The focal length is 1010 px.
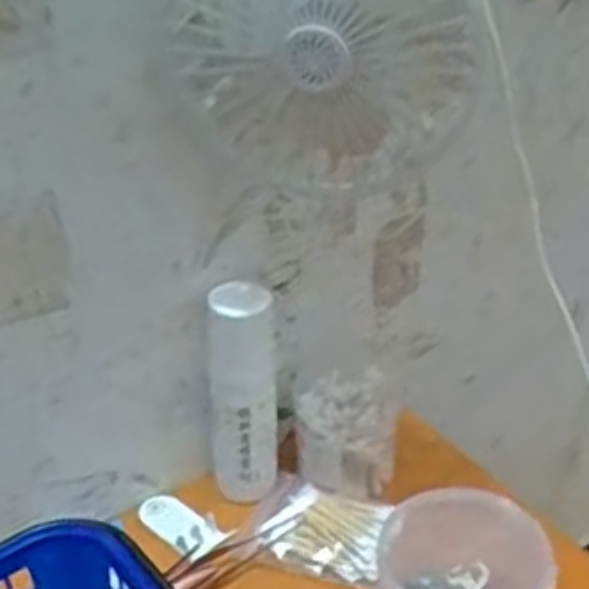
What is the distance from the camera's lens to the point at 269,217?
620mm

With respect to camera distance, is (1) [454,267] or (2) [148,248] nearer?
(2) [148,248]

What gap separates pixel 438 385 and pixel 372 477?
15.8cm

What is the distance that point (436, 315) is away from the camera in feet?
2.510

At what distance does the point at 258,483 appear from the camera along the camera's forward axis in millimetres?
669

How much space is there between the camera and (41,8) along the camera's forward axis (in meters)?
0.486

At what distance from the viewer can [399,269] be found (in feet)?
2.347

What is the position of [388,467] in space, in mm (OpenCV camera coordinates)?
(65, 119, 683)

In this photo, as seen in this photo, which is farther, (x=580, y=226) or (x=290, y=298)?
(x=580, y=226)

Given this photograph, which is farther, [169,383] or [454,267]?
[454,267]

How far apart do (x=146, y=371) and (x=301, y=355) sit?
12.2cm

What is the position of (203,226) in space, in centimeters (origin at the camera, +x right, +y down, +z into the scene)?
(-5.3, -3.9, 59.6)

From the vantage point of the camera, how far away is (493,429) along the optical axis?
2.975 ft

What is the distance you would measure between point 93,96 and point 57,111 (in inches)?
0.75

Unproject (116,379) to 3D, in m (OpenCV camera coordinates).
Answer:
(-0.107, 0.052, 0.616)

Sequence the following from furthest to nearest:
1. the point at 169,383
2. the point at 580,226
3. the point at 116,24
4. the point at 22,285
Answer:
1. the point at 580,226
2. the point at 169,383
3. the point at 22,285
4. the point at 116,24

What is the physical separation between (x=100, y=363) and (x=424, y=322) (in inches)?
10.45

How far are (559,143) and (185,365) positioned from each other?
330mm

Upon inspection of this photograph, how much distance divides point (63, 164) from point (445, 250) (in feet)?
1.014

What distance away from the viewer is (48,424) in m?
0.605

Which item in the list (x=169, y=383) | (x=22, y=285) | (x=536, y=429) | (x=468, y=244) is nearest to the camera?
(x=22, y=285)

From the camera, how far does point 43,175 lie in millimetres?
526

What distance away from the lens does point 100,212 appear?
0.551 metres
